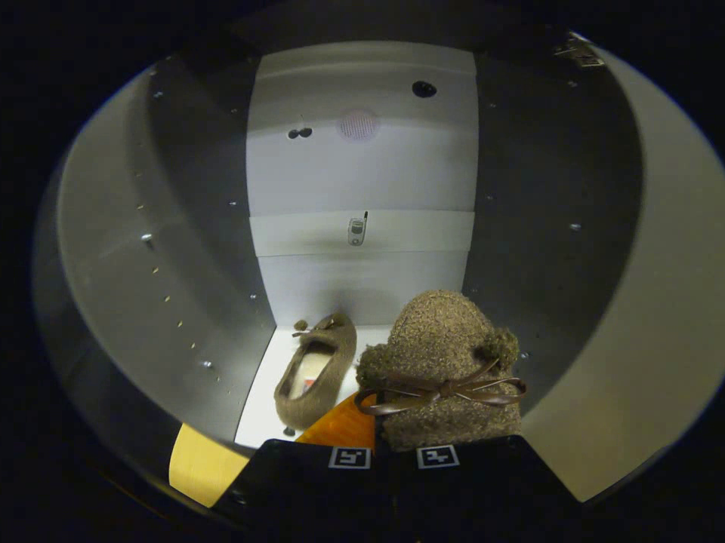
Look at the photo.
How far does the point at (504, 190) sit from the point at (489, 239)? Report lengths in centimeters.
8.0
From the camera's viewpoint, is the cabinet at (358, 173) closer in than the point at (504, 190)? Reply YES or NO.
NO.
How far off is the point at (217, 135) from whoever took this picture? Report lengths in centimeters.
22.2
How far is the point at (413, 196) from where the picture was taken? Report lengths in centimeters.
33.9
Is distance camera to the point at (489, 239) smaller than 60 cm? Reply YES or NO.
YES.
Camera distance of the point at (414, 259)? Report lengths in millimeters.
384
